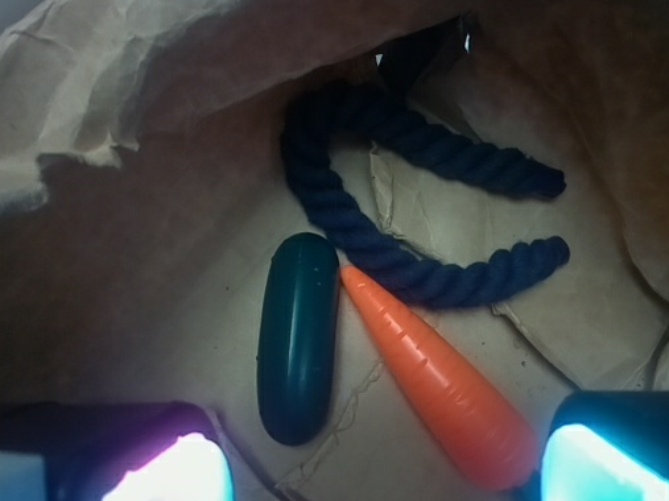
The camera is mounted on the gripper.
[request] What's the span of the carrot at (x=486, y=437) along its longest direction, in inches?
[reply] about 3.4 in
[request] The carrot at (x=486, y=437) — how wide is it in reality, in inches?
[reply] about 1.0 in
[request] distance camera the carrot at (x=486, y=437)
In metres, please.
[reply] about 0.148 m
